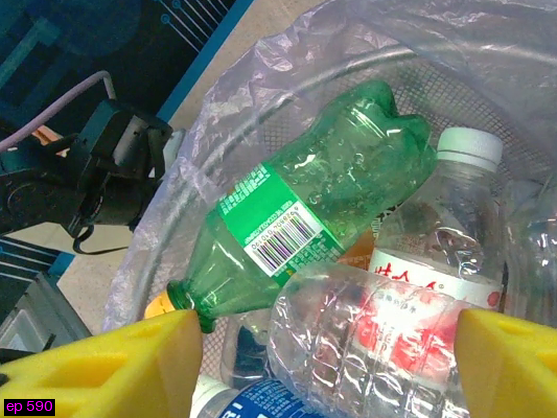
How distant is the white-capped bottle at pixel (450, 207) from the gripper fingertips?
It measures 0.118 m.

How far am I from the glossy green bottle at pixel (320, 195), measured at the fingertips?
About 0.091 m from the glossy green bottle at pixel (320, 195).

